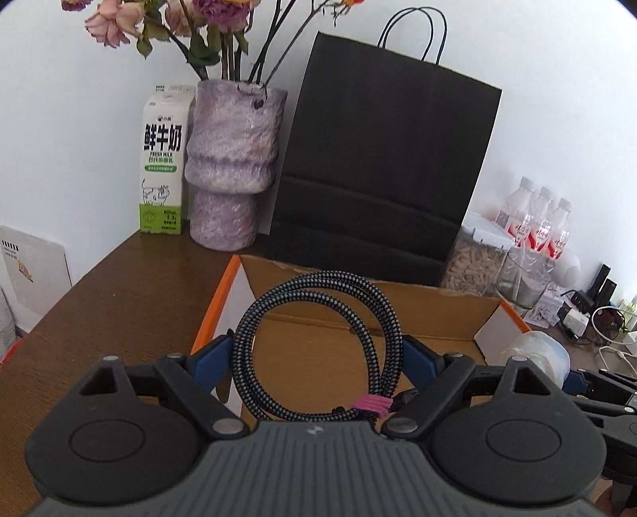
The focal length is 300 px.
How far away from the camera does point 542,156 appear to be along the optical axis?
417 mm

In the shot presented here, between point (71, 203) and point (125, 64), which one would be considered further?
point (71, 203)

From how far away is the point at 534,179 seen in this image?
44.1cm

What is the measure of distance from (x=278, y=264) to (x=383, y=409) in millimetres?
200

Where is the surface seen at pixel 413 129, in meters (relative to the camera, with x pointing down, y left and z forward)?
(-0.172, -0.123, 0.332)

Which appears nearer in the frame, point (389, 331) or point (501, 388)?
point (501, 388)

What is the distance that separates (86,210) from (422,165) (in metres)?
0.682

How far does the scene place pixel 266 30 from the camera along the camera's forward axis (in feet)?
1.138

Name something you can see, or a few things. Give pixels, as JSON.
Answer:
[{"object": "coiled braided cable", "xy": [319, 342]}]

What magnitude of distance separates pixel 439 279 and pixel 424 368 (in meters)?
0.343

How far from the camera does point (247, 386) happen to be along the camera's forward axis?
12.7cm

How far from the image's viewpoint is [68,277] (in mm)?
615

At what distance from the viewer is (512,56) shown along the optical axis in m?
0.336

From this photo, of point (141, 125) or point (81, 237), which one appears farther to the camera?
point (81, 237)

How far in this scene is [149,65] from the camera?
381 millimetres

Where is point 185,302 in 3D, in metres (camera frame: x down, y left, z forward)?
(0.041, 0.149, 0.313)

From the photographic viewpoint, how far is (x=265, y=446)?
0.052 meters

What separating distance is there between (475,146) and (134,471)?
420 mm
